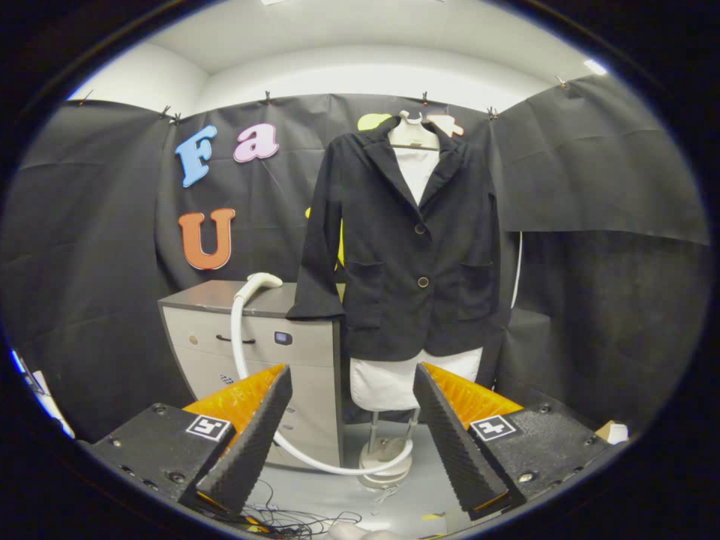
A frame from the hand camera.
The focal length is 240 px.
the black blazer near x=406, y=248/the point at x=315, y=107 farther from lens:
point at x=315, y=107
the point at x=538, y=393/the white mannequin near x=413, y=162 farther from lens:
point at x=538, y=393
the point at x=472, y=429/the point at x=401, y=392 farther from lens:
point at x=401, y=392
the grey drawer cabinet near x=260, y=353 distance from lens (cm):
54.1
